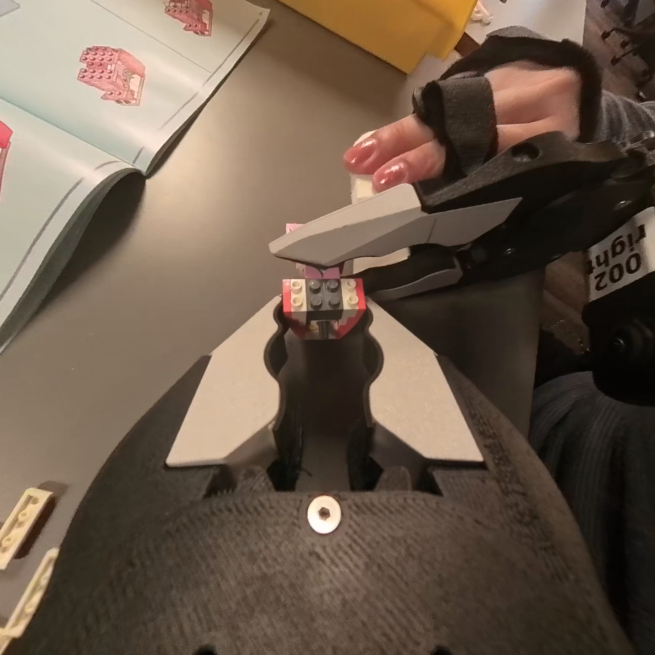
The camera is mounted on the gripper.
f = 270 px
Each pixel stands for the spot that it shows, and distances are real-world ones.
Euclidean distance the spot at pixel (x=155, y=10) to the spot at pixel (x=611, y=233): 32.2 cm
the spot at pixel (x=254, y=221) range from camera: 17.8 cm
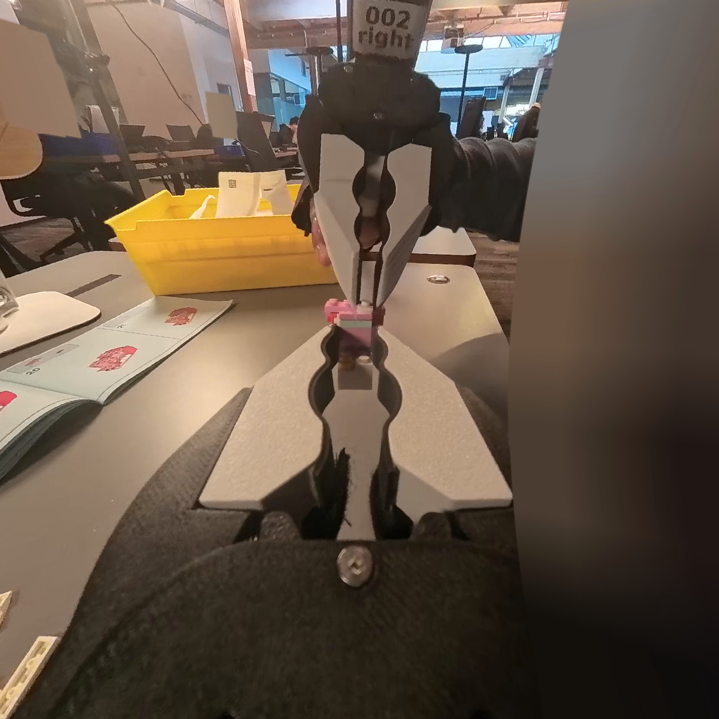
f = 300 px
Euclidean distance the spot at pixel (x=270, y=274) to the yellow bin at (x=218, y=249): 7.1 cm
the yellow bin at (x=218, y=249) range from camera: 39.4 cm
